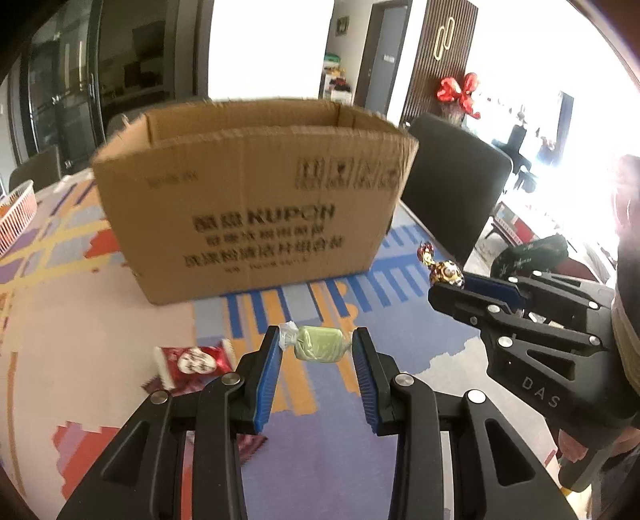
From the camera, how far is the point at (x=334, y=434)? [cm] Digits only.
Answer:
15.6
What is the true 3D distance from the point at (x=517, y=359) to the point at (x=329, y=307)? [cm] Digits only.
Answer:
17.9
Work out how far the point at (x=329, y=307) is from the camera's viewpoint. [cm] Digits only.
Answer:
23.5
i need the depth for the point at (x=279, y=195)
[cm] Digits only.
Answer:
16.0
